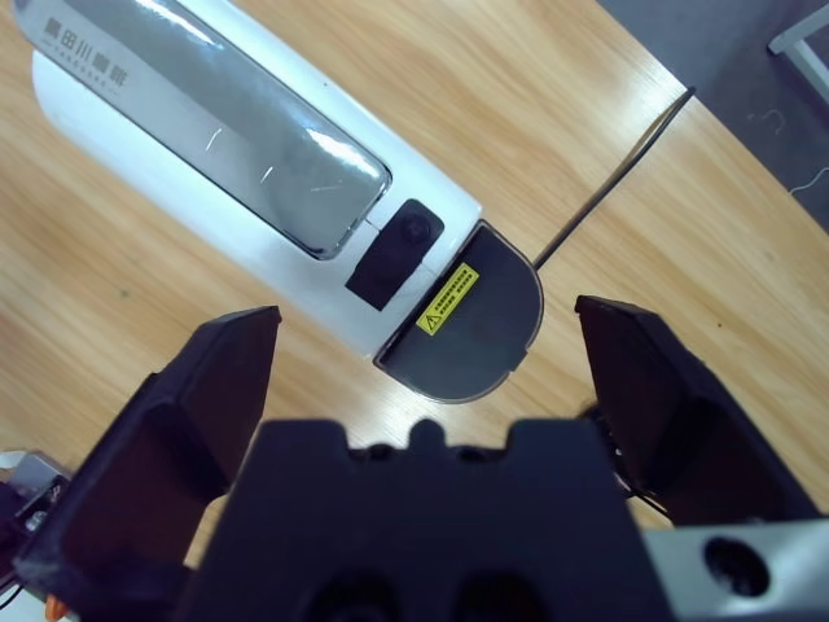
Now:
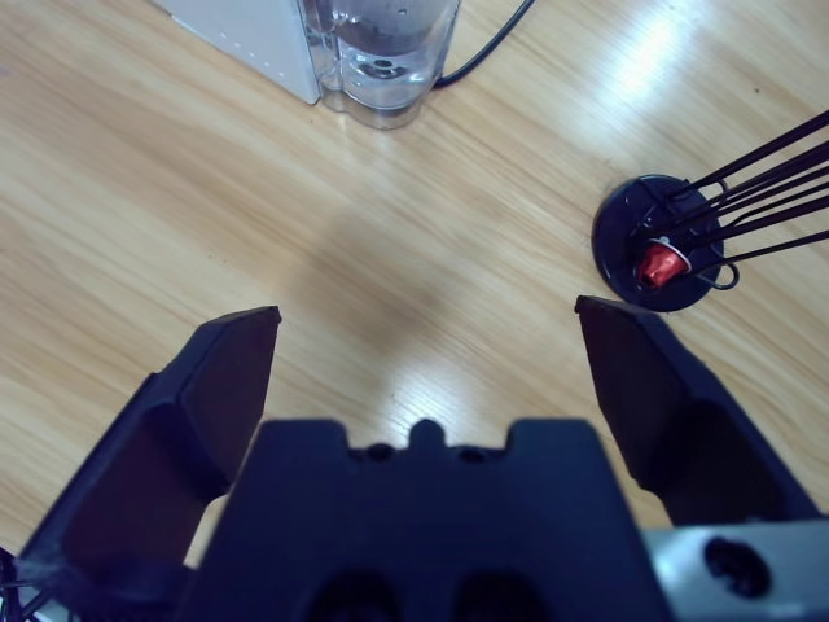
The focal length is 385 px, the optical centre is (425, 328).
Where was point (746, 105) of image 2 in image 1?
[707, 338]
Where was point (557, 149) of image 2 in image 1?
[549, 374]
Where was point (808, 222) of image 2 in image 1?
hidden
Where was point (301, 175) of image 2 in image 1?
[356, 390]
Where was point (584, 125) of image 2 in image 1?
[572, 356]
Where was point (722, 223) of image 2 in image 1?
hidden
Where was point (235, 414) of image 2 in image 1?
on the gripper
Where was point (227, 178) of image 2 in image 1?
[303, 391]
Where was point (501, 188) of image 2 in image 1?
[503, 403]
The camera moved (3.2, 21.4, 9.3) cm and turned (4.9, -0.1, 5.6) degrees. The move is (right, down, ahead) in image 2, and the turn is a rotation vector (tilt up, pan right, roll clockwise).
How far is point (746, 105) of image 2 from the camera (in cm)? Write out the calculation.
Same point in image 1: (707, 338)
Lens distortion: too large to triangulate
Depth: about 33.1 cm
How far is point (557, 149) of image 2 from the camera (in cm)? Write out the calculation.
Same point in image 1: (549, 374)
Lens distortion: small
With the camera's turn undone = (549, 374) rotated by (-4.9, 0.1, -5.6) degrees = (557, 395)
Parallax in y = 395 - 149 = 246 px
Pixels from centre = 395 - 328 = 67 px
Depth = (focal length * move down - pixels from centre * move ahead) / parallax = (385 * 21.4 - 67 * 9.3) / 246 = (8239 - 623.1) / 246 = 7615.9 / 246 = 31.0 cm
